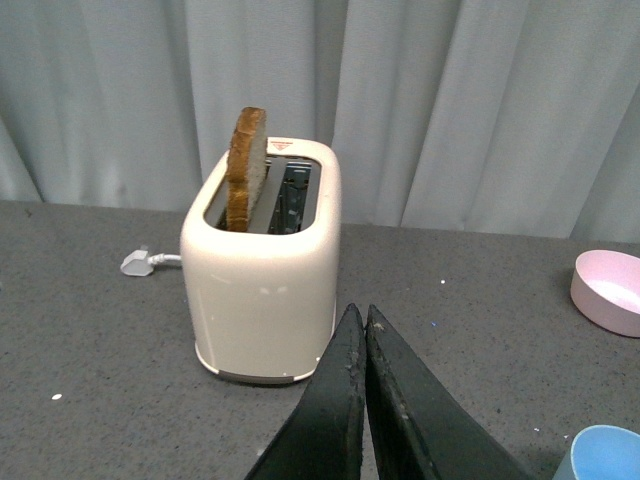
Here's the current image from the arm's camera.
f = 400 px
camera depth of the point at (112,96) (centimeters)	53.0
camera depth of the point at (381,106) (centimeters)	51.5
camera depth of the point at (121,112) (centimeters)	54.5
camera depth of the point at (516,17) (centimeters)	44.6
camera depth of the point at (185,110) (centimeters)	55.3
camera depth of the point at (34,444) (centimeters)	32.8
